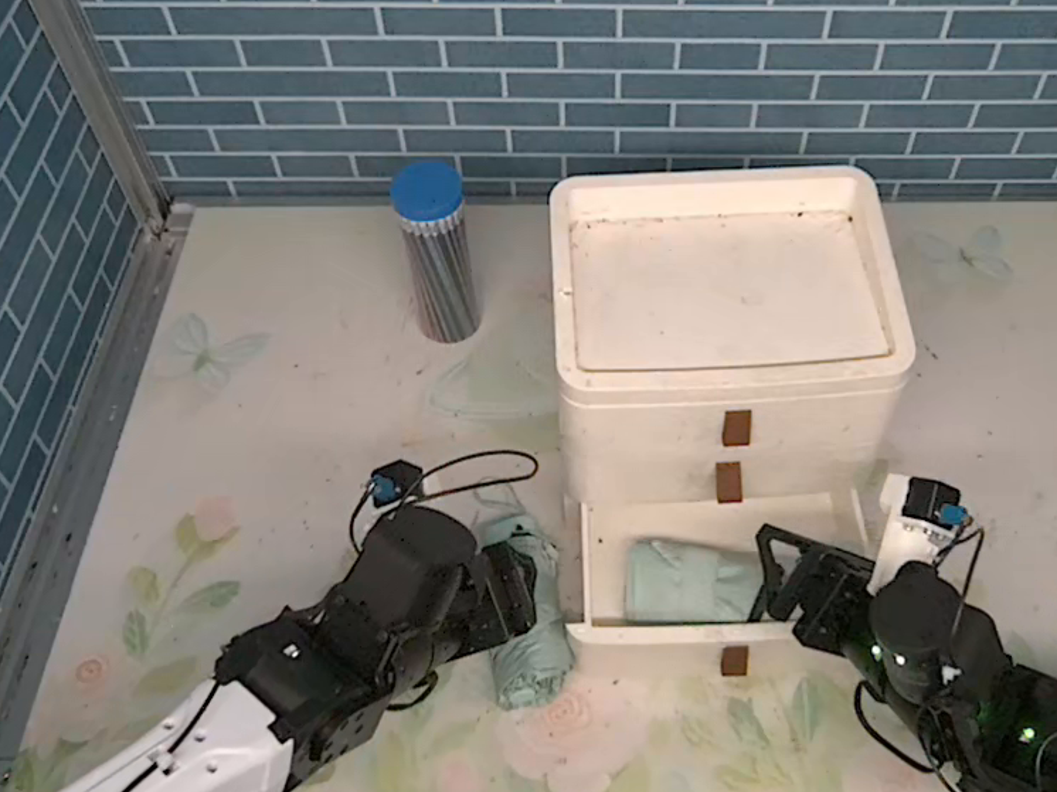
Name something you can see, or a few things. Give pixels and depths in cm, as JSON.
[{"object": "blue lid pencil tube", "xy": [427, 197], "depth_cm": 96.1}]
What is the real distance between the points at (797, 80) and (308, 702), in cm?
81.4
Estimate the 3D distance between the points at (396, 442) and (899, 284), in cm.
51.5
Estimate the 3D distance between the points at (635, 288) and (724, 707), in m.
0.357
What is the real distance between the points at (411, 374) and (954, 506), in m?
0.567
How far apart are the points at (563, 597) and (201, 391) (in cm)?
44.2
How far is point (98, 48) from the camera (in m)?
1.097
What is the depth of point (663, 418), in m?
0.806
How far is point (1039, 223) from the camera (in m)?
1.234
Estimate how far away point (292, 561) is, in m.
0.962
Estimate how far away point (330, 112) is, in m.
1.179
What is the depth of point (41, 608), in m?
0.937
